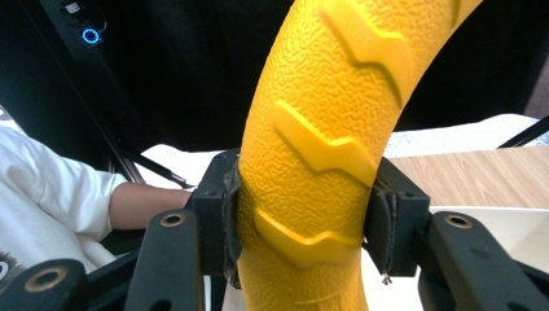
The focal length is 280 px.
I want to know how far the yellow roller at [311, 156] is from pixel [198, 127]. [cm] About 139.2 centimeters.
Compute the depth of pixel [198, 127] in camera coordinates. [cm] About 140.1 centimeters.
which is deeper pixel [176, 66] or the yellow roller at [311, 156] Pixel [176, 66].
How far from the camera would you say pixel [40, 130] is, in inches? About 42.4 inches.
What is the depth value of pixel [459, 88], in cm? About 121.6 centimeters.
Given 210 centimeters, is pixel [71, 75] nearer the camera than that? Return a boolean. True
